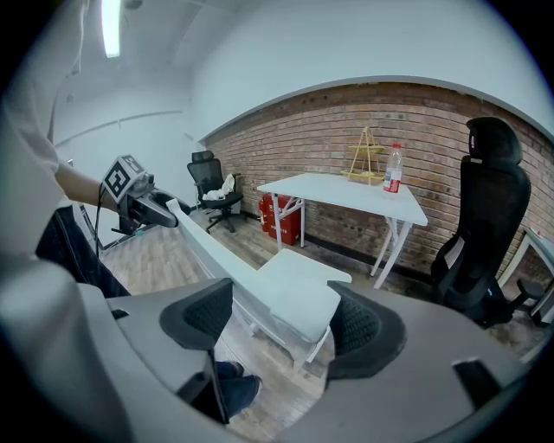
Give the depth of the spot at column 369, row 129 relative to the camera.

around 688mm

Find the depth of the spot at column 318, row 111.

around 854mm

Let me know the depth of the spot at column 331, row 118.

around 823mm

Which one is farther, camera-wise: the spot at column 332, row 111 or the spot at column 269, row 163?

the spot at column 269, row 163

